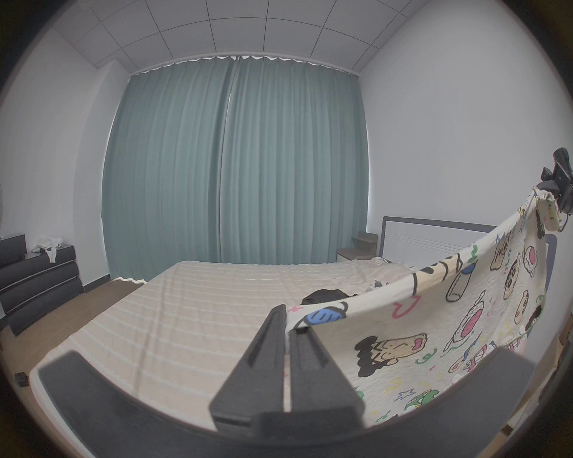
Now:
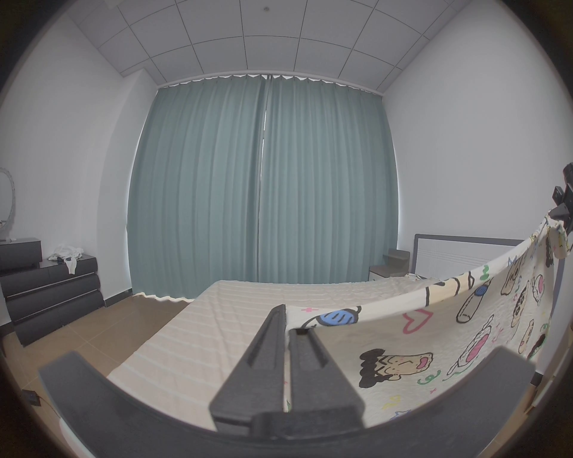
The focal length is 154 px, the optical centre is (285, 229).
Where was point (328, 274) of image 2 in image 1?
[291, 255]
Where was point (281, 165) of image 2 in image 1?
[243, 147]
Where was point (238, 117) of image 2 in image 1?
[203, 100]
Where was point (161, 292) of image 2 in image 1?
[137, 275]
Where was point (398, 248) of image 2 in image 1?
[367, 230]
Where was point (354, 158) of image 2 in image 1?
[321, 138]
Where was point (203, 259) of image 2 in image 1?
[169, 242]
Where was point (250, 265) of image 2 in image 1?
[213, 247]
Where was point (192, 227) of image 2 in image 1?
[158, 211]
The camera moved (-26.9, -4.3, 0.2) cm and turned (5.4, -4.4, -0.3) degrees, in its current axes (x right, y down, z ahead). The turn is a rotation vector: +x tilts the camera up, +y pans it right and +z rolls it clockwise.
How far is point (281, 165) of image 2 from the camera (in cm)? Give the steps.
In image 1: (243, 147)
Lens distortion: too large to triangulate
Depth ≈ 151.6 cm
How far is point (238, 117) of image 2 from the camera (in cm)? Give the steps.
In image 1: (203, 100)
Lens distortion: too large to triangulate
Depth ≈ 146.5 cm
